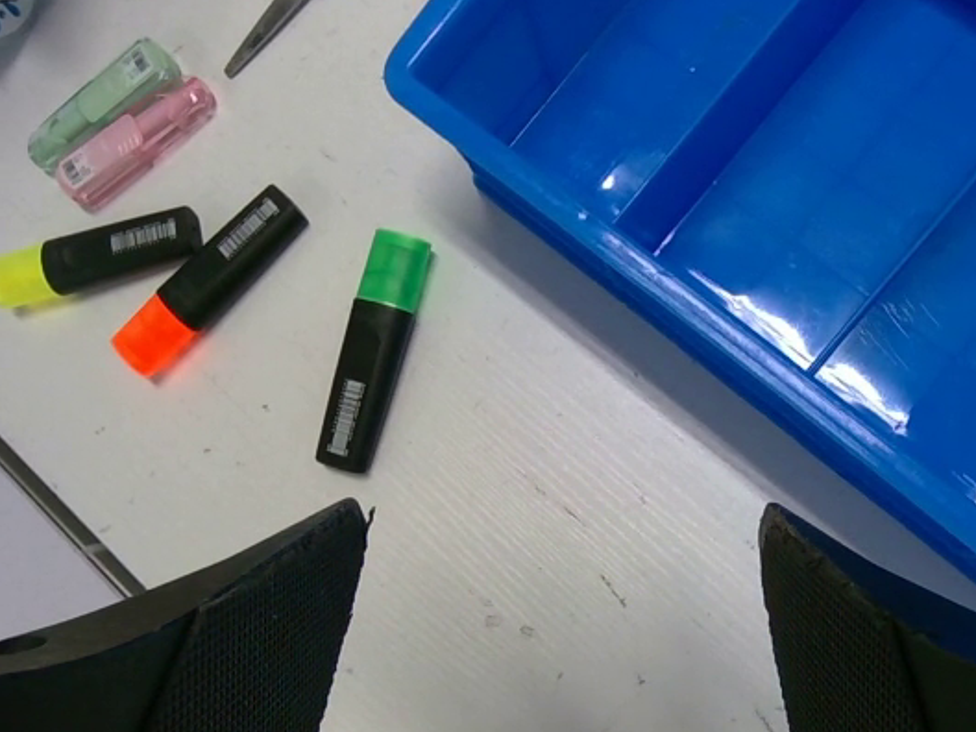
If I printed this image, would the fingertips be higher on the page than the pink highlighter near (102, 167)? no
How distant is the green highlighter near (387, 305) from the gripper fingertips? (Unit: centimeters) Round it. 19
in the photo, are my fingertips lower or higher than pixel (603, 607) higher
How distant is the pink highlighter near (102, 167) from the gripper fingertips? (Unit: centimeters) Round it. 33
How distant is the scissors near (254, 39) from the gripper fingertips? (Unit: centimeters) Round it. 33
